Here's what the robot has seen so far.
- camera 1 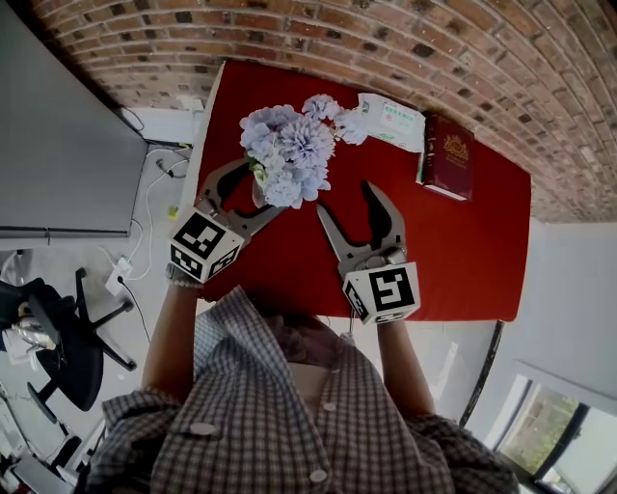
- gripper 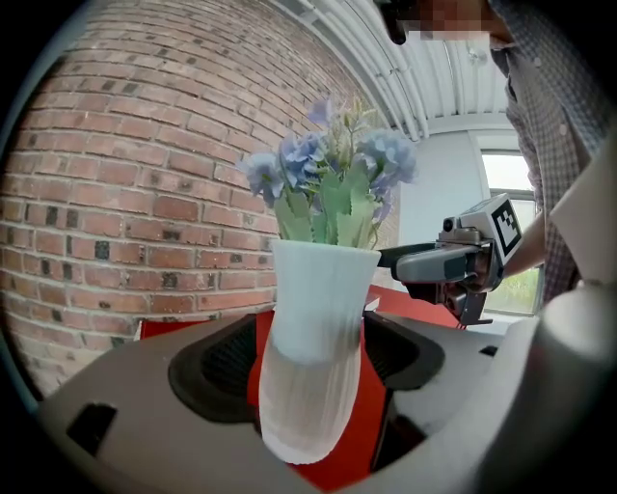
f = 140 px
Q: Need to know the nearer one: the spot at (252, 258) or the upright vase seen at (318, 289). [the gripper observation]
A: upright vase seen at (318, 289)
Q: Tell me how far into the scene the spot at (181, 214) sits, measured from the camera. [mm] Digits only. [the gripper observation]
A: 278
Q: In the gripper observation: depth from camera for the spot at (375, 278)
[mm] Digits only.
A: 1179
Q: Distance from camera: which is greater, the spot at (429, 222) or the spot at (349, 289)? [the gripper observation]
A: spot at (429, 222)
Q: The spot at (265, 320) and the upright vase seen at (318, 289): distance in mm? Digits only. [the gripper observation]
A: 405
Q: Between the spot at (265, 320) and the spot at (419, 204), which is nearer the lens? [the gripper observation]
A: spot at (265, 320)
